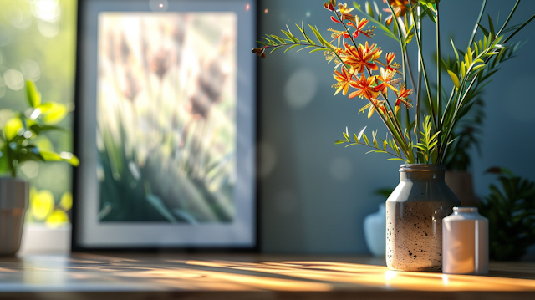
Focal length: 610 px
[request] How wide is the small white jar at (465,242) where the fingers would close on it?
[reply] approx. 71 mm
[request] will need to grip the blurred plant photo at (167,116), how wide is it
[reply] approx. 309 mm
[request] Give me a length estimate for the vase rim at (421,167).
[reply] approx. 74 mm
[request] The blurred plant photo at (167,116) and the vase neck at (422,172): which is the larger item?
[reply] the blurred plant photo
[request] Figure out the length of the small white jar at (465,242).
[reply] approx. 103 mm
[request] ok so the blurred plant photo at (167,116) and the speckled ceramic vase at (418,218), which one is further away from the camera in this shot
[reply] the blurred plant photo
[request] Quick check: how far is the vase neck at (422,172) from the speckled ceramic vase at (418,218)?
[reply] approx. 76 mm
